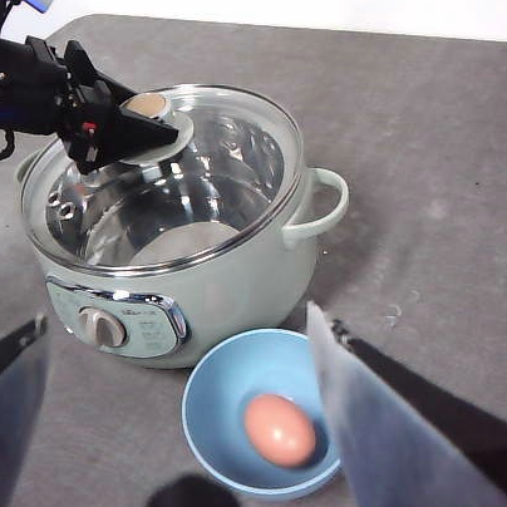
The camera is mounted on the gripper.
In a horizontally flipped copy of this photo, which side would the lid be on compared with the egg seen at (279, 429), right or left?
right
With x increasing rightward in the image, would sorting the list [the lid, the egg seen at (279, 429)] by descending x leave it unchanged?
no
